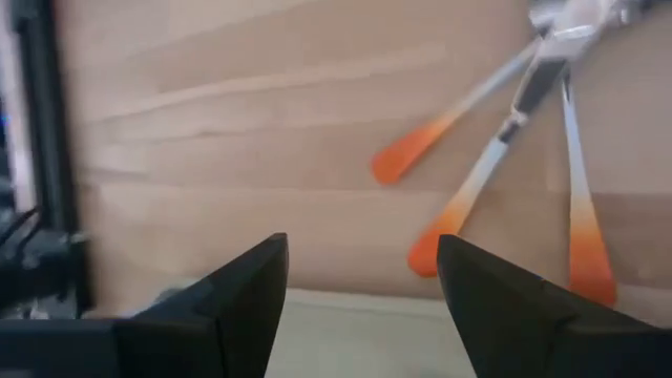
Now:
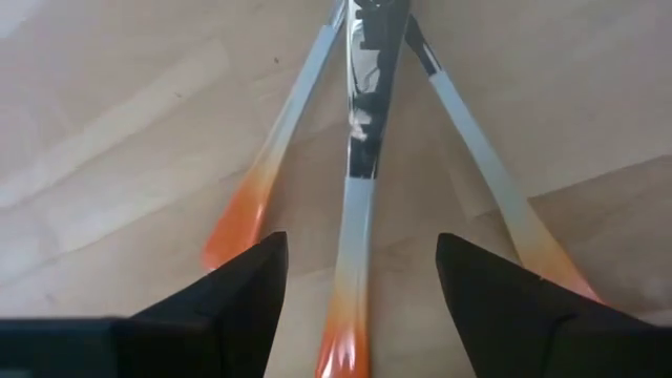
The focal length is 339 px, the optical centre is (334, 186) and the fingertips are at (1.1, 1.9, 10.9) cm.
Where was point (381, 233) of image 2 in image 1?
[495, 181]
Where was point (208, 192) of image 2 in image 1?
[395, 124]
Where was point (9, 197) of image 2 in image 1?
[261, 85]
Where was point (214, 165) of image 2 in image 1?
[407, 109]
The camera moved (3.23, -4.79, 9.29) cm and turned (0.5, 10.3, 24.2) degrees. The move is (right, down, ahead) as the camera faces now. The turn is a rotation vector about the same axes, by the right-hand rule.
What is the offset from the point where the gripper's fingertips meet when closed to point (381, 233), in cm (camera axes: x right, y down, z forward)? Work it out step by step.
Same point in image 1: (495, 181)
Lens distortion: small
Corrected for the turn = (495, 181) rotated by (-0.5, -10.3, -24.2) degrees = (413, 135)
Parallax in y = 135 - 233 = -98 px
Pixels from centre = 135 - 186 = -51 px
Depth = (focal length × move down - pixels from centre × move ahead) / parallax = (339 × (-4.79) - (-51) × 9.29) / (-98) = (-1623.81 - (-473.79)) / (-98) = -1150.02 / (-98) = 11.7 cm
Right of the camera = (x - centre x) × depth / focal length = (381 - 334) × 11.7 / 339 = 1.6 cm
Down from the camera = (y - centre y) × depth / focal length = (233 - 186) × 11.7 / 339 = 1.6 cm
Offset = (right, down, depth) - fingertips = (1.6, 1.6, 11.7) - (1.1, 1.9, 10.9) = (0.5, -0.3, 0.8) cm
Between the fingers? maybe
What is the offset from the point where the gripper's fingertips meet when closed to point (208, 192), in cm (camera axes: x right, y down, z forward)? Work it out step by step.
Same point in image 1: (395, 124)
Lens distortion: small
Corrected for the turn = (395, 124) rotated by (-0.5, -10.3, -24.2) degrees = (305, 121)
Parallax in x = 305 - 208 = 97 px
Pixels from centre = 305 - 334 = -29 px
Depth = (focal length × move right - pixels from centre × move ahead) / parallax = (339 × 3.23 - (-29) × 9.29) / 97 = (1094.97 - (-269.41)) / 97 = 1364.38 / 97 = 14.1 cm
Right of the camera = (x - centre x) × depth / focal length = (208 - 334) × 14.1 / 339 = -5.2 cm
Down from the camera = (y - centre y) × depth / focal length = (192 - 186) × 14.1 / 339 = 0.2 cm
Offset = (right, down, depth) - fingertips = (-5.2, 0.2, 14.1) - (1.1, 1.9, 10.9) = (-6.3, -1.7, 3.2) cm
Between the fingers? no
